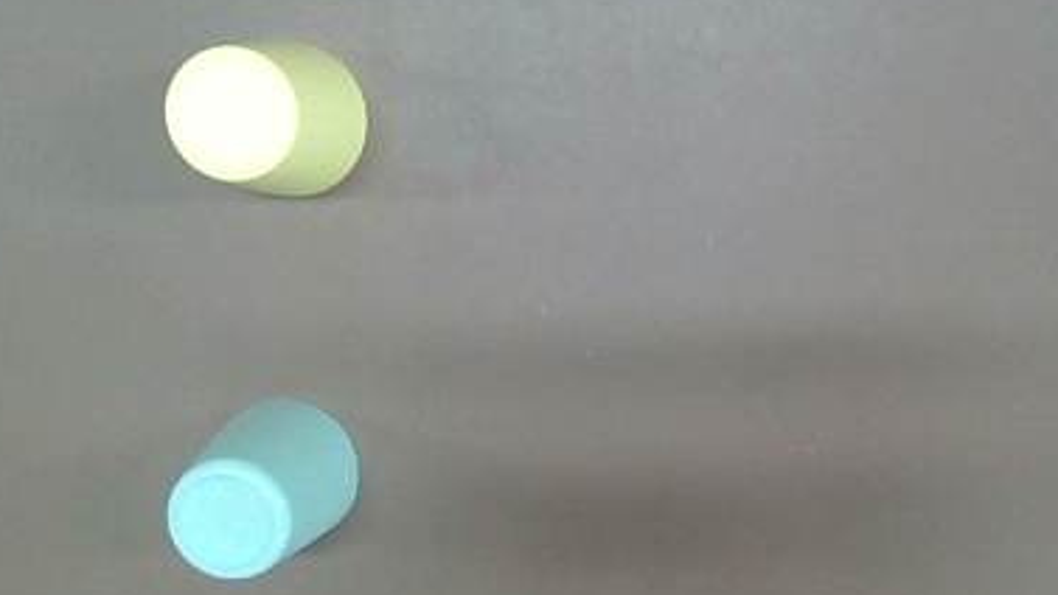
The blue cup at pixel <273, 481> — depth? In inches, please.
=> 19.0
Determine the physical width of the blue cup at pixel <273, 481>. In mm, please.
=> 68
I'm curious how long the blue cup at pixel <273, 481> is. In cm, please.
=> 9.8
